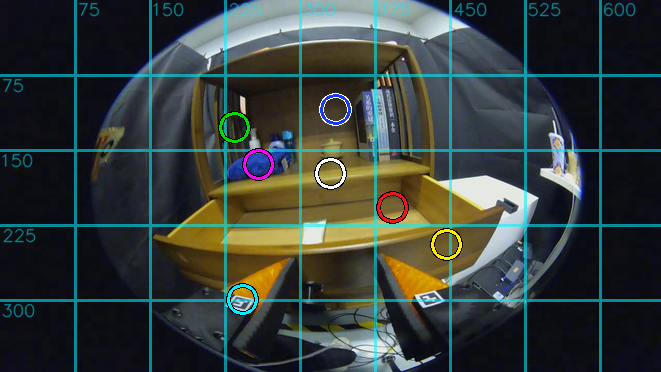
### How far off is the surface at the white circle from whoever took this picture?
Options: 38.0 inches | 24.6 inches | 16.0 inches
16.0 inches

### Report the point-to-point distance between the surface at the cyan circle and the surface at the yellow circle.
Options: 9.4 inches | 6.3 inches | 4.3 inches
9.4 inches

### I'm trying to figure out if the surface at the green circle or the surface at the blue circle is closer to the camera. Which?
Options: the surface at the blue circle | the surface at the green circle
the surface at the green circle

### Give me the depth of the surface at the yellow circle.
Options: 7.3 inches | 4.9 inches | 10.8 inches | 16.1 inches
7.3 inches

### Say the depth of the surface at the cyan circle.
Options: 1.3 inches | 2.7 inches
2.7 inches

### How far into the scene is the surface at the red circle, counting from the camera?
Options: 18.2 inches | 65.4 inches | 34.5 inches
18.2 inches

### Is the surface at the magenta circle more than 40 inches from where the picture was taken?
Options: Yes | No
No

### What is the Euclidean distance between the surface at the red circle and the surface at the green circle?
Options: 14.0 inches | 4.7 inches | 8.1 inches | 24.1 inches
24.1 inches

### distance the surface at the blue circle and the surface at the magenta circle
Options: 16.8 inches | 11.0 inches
16.8 inches

